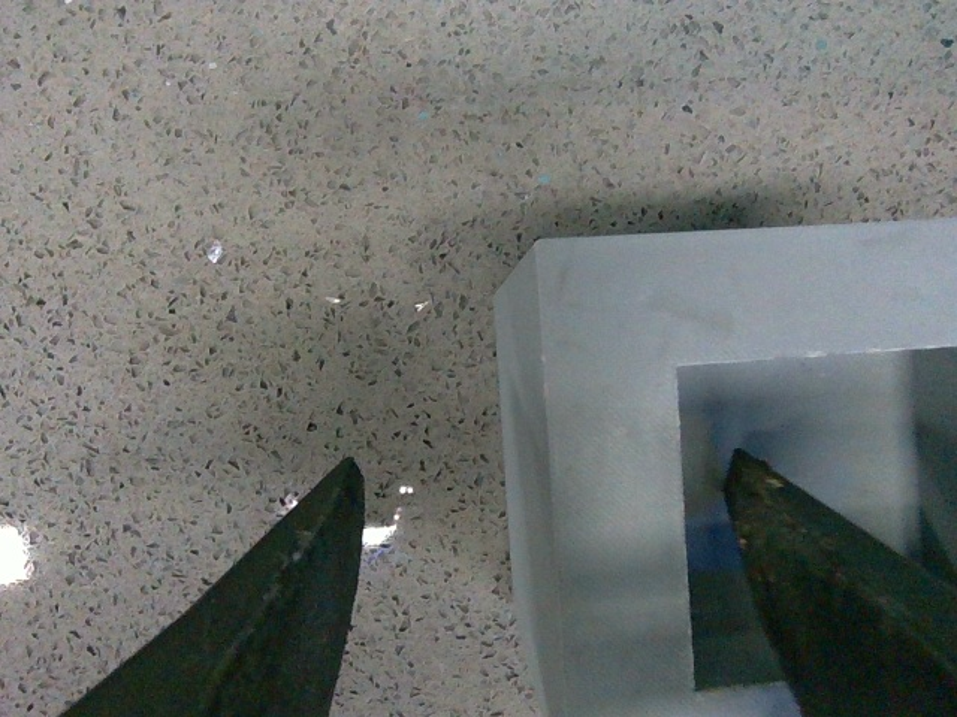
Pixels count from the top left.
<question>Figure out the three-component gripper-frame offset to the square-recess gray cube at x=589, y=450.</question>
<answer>0.6 centimetres to the right, 1.3 centimetres up, 1.0 centimetres back</answer>
